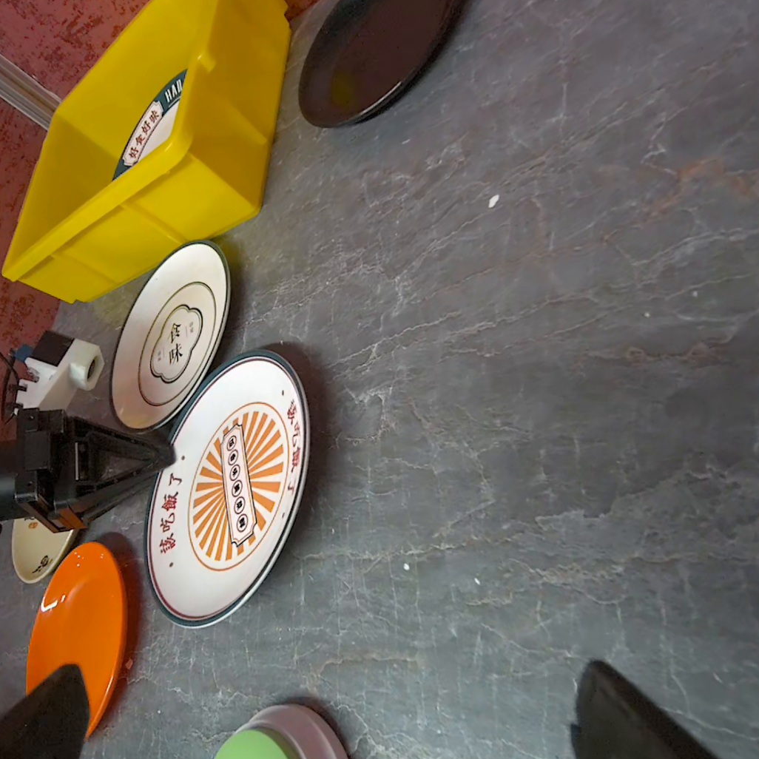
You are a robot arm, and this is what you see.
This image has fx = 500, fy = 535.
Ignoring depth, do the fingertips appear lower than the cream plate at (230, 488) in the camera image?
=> Yes.
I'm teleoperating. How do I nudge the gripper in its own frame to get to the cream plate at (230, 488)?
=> You'd move 6.3 cm left, 11.8 cm down and 23.5 cm forward.
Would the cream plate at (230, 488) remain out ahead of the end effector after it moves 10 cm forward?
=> yes
